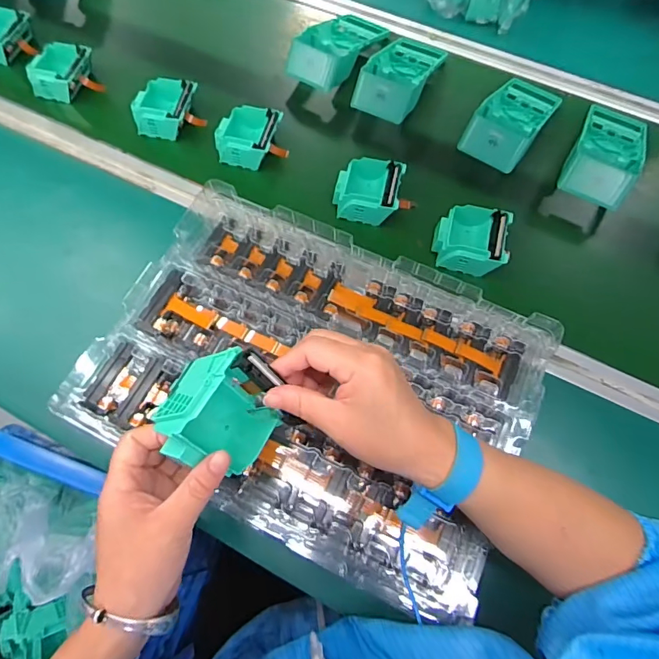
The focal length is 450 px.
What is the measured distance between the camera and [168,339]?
42.1 cm

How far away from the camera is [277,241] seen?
18.57 inches

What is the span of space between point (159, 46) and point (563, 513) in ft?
2.921

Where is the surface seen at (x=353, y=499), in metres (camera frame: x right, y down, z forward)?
(0.021, 0.145, 0.383)

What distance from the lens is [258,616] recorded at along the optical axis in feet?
1.707

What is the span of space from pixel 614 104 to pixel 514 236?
302mm

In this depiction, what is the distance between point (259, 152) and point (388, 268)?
264 millimetres

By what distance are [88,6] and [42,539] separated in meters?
0.843

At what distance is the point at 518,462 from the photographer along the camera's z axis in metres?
0.323

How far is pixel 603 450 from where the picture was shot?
51.3 cm

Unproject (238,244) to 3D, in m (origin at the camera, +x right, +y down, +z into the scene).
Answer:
(-0.098, -0.092, 0.481)

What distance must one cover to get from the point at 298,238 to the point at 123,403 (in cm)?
23.1

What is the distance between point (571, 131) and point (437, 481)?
60.7 cm

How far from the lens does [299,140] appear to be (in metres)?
0.654

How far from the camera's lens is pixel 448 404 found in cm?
41.1

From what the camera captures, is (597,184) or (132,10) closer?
(597,184)

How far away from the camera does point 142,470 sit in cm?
30.6

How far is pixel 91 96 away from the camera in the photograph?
2.327 feet

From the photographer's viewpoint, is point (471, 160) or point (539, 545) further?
point (471, 160)

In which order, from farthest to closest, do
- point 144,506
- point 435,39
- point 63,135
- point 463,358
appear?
point 435,39, point 63,135, point 463,358, point 144,506

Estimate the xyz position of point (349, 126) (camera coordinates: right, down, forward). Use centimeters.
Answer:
(2.9, -29.8, 65.5)

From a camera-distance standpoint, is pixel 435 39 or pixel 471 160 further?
pixel 435 39

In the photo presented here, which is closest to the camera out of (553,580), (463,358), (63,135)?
(553,580)
